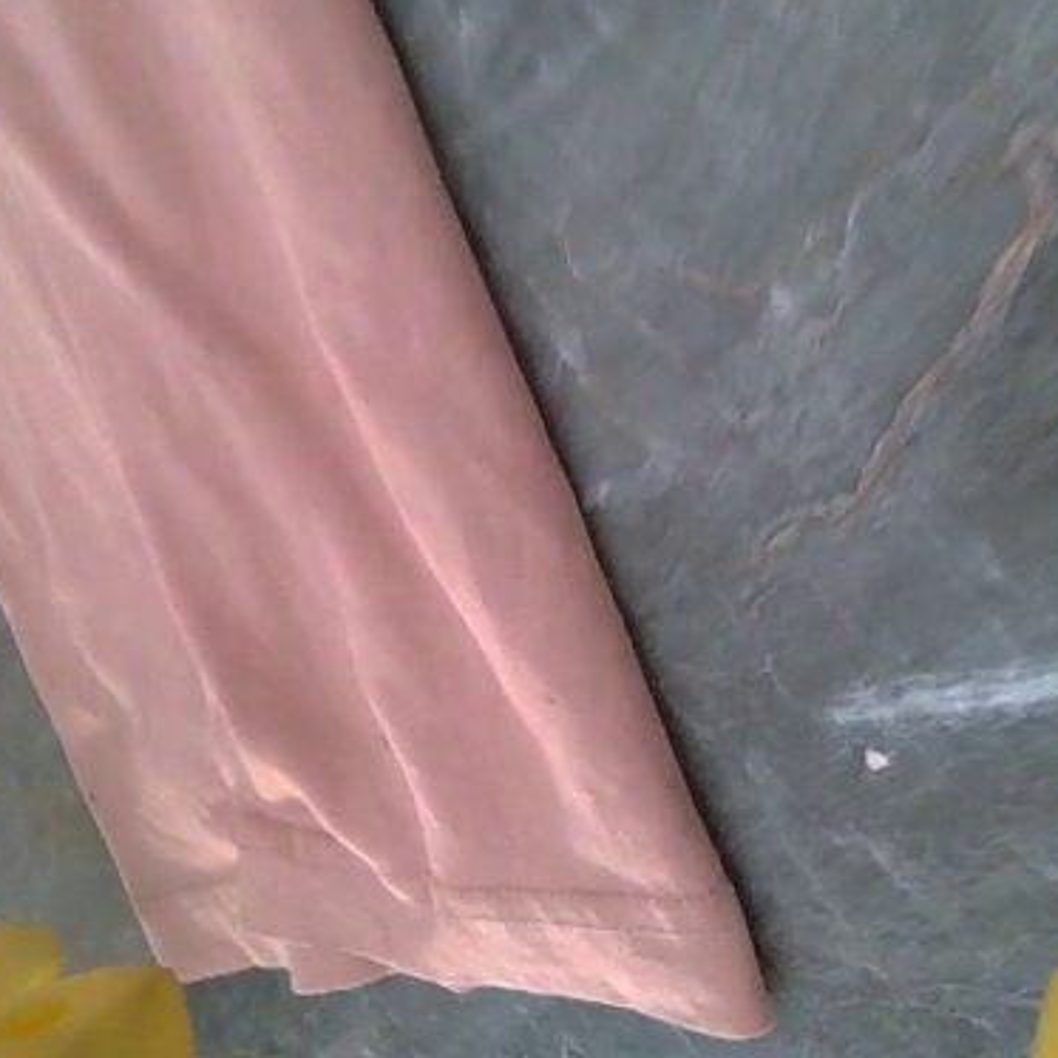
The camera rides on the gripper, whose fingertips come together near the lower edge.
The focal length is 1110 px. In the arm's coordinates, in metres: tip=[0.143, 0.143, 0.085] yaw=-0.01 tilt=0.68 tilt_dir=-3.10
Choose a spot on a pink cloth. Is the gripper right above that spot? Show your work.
Pink cloth: pixel (100, 171)
Going straight down, the gripper lands at: (954, 670)
Offset right in the image ≈ -0.160 m
Offset up in the image ≈ 0.050 m
Image right, in the arm's axes = (cos(yaw), sin(yaw)) = (cos(-0.01), sin(-0.01)) = (1.000, -0.010)
Image up, in the arm's axes = (-sin(yaw), cos(yaw)) = (0.010, 1.000)
Move = offset right × image right + offset up × image up = -0.160 × (1.000, -0.010) + 0.050 × (0.010, 1.000) = (-0.160, 0.052) m
Target = tip + move = (0.143, 0.143) + (-0.160, 0.052) = (-0.017, 0.195) m
Distance to move = √((-0.160)² + 0.052²) = 0.168 m
Lined up (within 0.02 m)? 0.168 ≥ 0.02, so no
